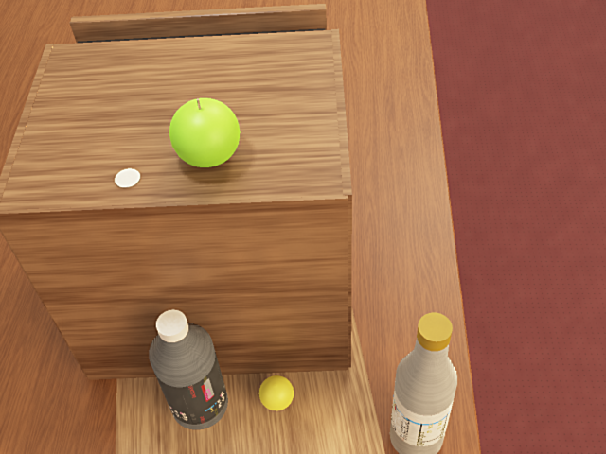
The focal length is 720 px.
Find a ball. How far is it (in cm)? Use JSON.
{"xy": [276, 392], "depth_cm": 81.7}
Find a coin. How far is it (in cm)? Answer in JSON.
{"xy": [127, 178], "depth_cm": 65.9}
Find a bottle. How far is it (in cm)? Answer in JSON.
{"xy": [187, 372], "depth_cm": 73.7}
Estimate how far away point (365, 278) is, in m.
0.958
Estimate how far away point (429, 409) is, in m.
0.698
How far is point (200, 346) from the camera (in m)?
0.743
